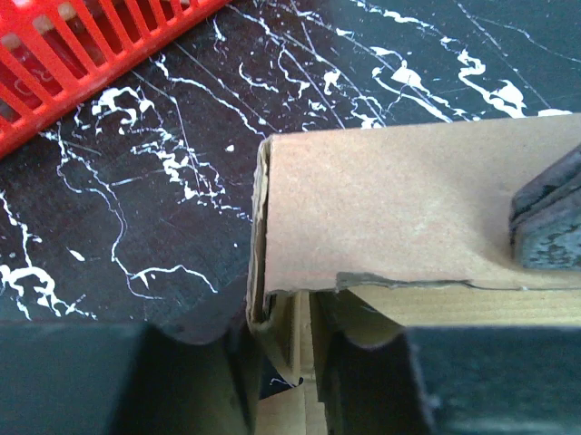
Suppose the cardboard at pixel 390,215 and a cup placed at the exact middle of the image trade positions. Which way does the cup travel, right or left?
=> right
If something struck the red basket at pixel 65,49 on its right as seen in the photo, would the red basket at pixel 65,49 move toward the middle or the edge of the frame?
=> the edge
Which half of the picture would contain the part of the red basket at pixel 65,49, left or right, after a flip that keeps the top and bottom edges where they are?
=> right
